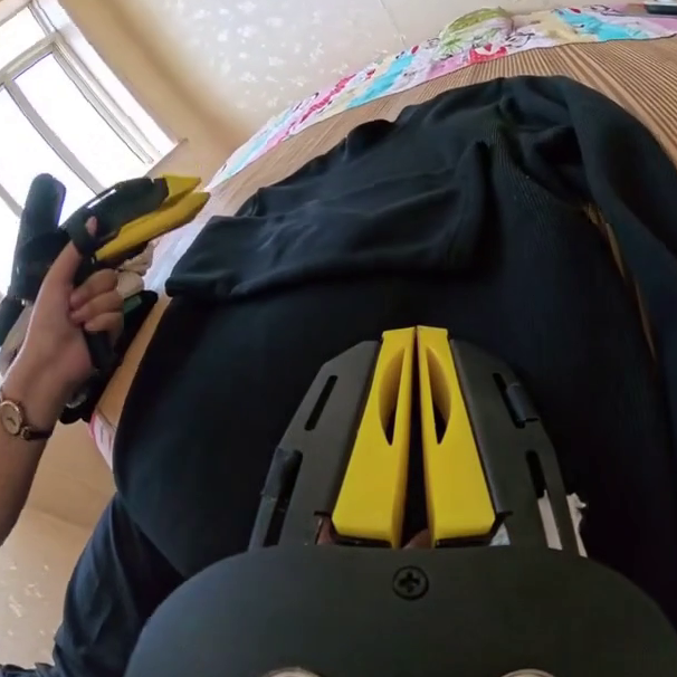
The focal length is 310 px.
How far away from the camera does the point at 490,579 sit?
0.129 feet

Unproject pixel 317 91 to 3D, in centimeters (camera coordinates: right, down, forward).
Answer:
(-17.2, -125.0, 132.6)

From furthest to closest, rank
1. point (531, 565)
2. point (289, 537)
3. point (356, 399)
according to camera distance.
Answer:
point (356, 399)
point (289, 537)
point (531, 565)

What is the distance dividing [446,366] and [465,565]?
0.062 metres

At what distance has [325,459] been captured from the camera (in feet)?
0.243

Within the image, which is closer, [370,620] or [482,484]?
[370,620]

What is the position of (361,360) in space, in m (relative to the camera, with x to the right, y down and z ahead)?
(0.007, 0.007, 0.103)

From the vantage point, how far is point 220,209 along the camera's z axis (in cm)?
71.7

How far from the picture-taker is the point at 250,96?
146.1 centimetres

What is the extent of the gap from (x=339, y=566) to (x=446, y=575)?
0.74 inches

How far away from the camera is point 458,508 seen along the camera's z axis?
2.29 inches

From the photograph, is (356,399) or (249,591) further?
(356,399)

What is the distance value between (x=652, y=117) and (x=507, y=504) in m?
0.343

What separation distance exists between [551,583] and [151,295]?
2.347ft

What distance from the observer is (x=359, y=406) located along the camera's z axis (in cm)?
8.7

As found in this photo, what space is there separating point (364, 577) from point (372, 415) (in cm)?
4.4

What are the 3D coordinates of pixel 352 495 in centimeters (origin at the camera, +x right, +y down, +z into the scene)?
(0.2, 3.5, 6.5)

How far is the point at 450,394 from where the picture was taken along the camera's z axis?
0.085m

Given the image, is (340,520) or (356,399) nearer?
(340,520)

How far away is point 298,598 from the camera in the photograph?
0.044m

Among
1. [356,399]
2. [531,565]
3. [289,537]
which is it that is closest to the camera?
[531,565]

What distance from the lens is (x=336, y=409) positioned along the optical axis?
0.087m
